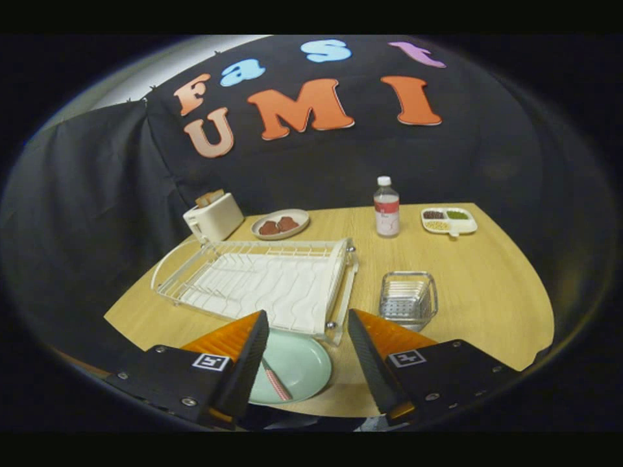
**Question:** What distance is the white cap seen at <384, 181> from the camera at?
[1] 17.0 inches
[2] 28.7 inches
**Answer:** 1

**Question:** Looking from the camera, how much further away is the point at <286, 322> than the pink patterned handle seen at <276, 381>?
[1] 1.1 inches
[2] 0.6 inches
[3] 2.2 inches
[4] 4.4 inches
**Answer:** 4

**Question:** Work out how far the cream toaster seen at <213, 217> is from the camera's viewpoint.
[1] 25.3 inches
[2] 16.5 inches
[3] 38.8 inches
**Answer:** 1

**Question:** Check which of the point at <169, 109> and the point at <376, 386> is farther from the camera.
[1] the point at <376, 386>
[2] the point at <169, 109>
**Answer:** 2

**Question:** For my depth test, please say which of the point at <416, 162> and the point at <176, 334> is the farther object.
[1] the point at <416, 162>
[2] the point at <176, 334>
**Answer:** 1

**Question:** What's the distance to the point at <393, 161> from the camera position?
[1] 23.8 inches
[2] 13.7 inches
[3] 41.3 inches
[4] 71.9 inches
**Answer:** 1

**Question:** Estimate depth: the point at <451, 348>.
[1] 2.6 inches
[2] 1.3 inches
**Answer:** 1

